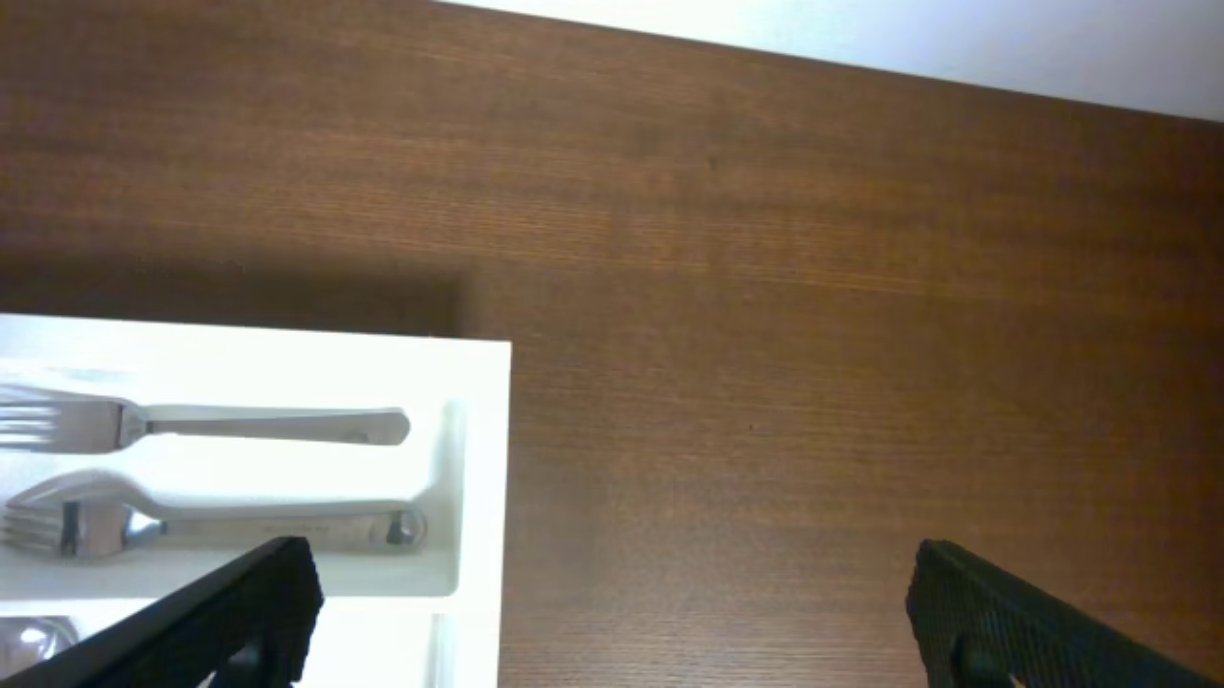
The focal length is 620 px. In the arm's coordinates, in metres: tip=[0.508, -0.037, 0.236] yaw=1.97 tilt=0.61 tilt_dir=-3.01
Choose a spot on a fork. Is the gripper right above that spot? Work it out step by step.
Fork: pixel (73, 528)
Spot straight below the gripper: (525, 477)
Error right in the picture: about -0.212 m
Error up in the picture: about -0.024 m
Picture right, in the arm's axes = (cos(yaw), sin(yaw)) = (cos(1.97), sin(1.97)) = (-0.389, 0.921)
Picture up, in the arm's axes = (-sin(yaw), cos(yaw)) = (-0.921, -0.389)
Move = error right * picture right + error up * picture up = -0.212 * (-0.389, 0.921) + (-0.024) * (-0.921, -0.389) = (0.105, -0.186) m
New position = tip + move = (0.508, -0.037) + (0.105, -0.186) = (0.613, -0.223) m
Distance to move = sqrt(0.105^2 + (-0.186)^2) = 0.214 m
Lined up (within 0.02 m)? 0.214 >= 0.02, so no
